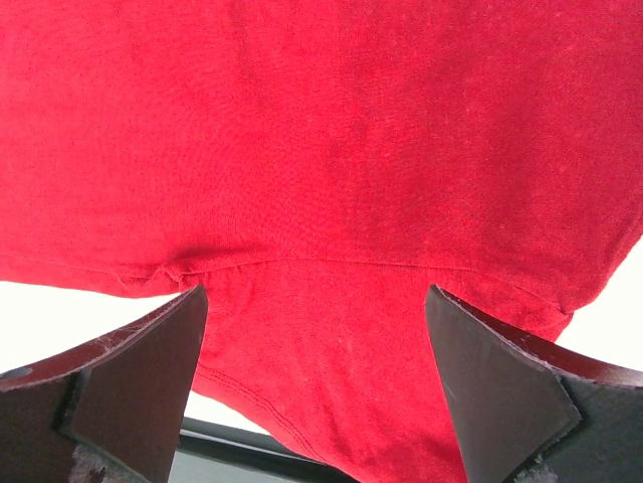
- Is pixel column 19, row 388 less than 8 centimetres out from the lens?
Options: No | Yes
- Yes
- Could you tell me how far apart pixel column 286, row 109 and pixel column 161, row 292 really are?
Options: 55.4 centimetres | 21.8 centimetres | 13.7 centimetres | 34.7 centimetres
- 13.7 centimetres
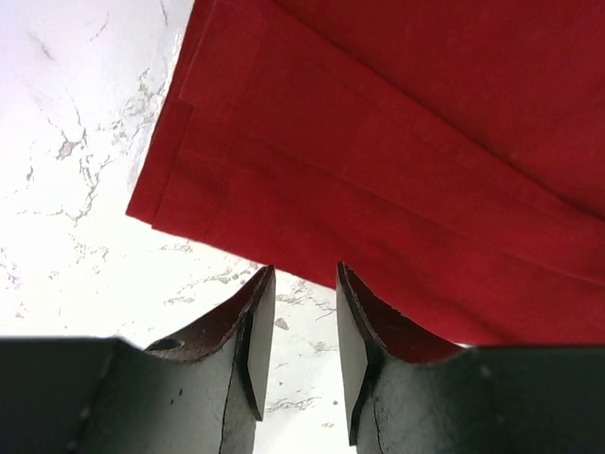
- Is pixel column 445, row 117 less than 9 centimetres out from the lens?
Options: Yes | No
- No
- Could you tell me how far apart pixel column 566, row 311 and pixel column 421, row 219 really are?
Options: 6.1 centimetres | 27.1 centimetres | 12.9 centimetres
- 12.9 centimetres
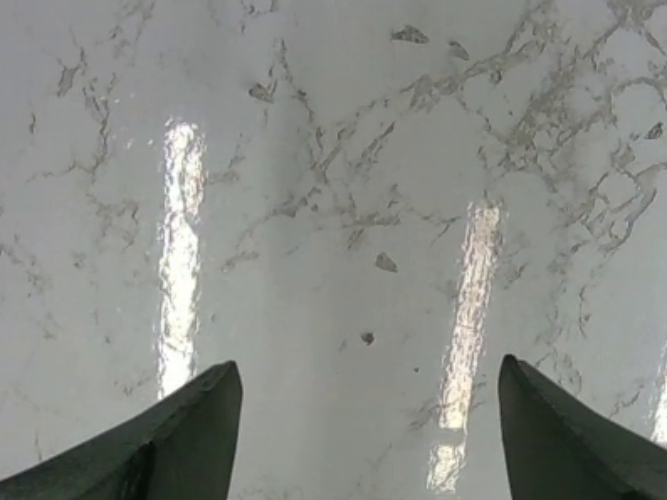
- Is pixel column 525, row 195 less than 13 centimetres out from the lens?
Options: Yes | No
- No
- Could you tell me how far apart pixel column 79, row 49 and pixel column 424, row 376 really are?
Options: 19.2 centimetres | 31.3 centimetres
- 19.2 centimetres
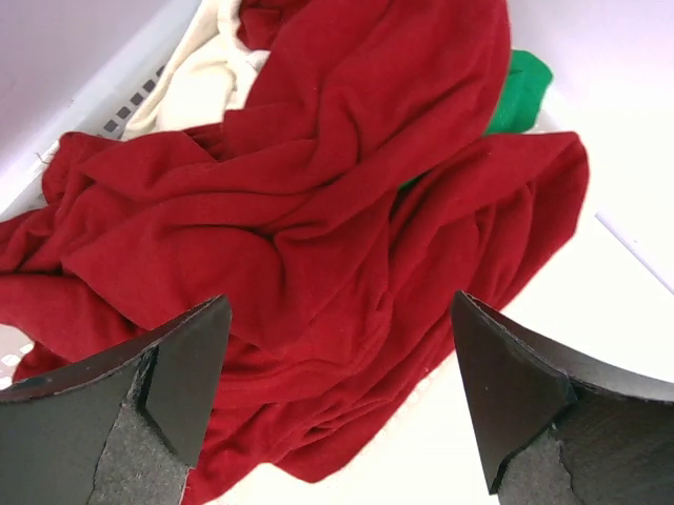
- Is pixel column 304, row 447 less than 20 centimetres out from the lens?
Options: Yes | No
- No
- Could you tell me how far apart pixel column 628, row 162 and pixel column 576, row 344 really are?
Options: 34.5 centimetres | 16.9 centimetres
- 16.9 centimetres
